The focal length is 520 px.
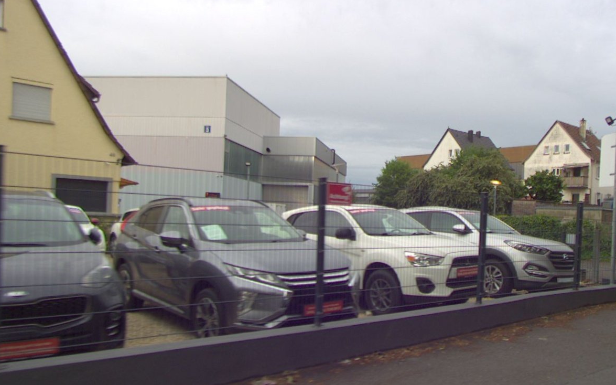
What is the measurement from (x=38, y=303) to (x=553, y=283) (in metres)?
7.53

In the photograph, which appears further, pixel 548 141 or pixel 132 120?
pixel 548 141

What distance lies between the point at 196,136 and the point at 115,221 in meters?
41.1

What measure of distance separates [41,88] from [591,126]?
58.2 meters

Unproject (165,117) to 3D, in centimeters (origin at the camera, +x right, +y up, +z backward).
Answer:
(-1172, 591, -4438)

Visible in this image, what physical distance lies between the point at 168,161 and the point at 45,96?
25.1m

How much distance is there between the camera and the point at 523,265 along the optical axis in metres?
8.34

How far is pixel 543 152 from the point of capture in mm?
60182

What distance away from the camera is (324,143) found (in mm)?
57643

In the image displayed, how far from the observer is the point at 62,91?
19429 millimetres

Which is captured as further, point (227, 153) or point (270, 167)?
point (270, 167)

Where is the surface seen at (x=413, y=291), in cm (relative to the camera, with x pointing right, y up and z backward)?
(143, -129, -687)

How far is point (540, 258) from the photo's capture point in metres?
8.33

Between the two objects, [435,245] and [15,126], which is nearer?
[435,245]

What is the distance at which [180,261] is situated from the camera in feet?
20.8

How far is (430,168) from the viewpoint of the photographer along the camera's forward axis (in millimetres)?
73006

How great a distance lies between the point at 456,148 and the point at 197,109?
3908 cm

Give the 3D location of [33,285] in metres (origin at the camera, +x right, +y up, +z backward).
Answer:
(-1.97, -0.65, -3.86)

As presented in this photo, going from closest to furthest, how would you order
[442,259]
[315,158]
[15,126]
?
1. [442,259]
2. [15,126]
3. [315,158]

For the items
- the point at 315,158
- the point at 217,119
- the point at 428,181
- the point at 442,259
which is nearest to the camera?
the point at 442,259

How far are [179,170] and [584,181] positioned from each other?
42.2 metres

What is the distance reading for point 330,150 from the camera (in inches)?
2424

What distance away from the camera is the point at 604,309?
293 inches
